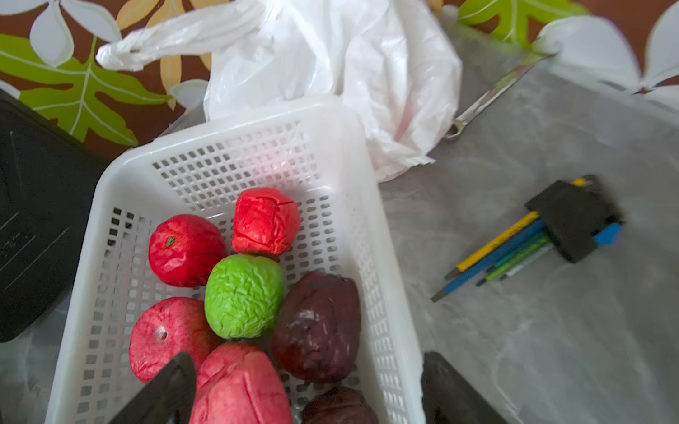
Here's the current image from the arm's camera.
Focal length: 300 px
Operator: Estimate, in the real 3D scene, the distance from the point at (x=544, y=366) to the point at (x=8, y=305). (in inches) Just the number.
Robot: 21.1
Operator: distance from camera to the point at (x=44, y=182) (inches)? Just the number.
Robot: 10.4
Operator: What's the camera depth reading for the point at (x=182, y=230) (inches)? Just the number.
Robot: 11.1
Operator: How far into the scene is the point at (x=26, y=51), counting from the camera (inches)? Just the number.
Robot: 11.8
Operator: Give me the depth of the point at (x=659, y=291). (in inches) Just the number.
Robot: 11.1
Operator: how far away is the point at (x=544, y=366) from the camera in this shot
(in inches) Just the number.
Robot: 10.7
